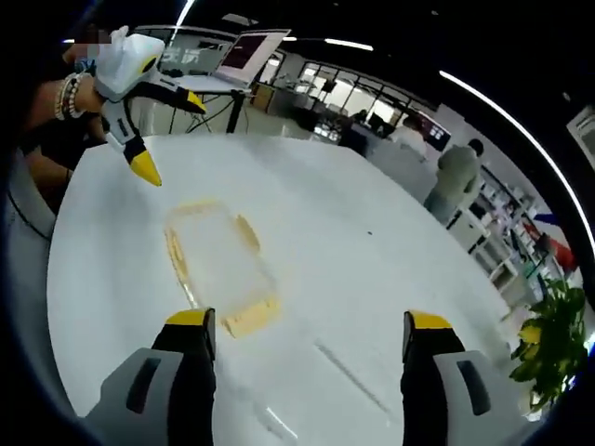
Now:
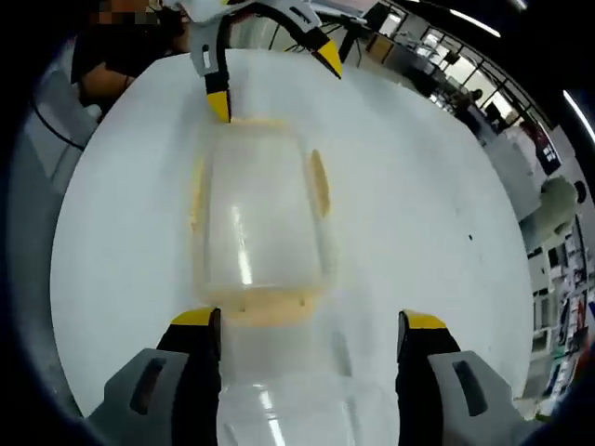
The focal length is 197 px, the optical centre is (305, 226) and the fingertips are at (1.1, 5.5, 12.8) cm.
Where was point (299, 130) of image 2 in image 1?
[222, 201]
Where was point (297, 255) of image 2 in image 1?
[251, 280]
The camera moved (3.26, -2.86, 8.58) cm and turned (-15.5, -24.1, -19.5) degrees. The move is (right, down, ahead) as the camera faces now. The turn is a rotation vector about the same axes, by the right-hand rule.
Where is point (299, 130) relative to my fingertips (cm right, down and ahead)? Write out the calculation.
Match in image 1: (222, 201)
Lens distortion: too large to triangulate
Estimated depth ≈ 21.3 cm
Right of the camera ≈ -0.6 cm
Down from the camera ≈ -11.3 cm
From the fingertips = (right, down, depth) − fingertips = (-0.6, -11.3, 21.3) − (1.1, 5.5, 12.8) = (-1.7, -16.8, 8.5) cm
Between the fingers? no
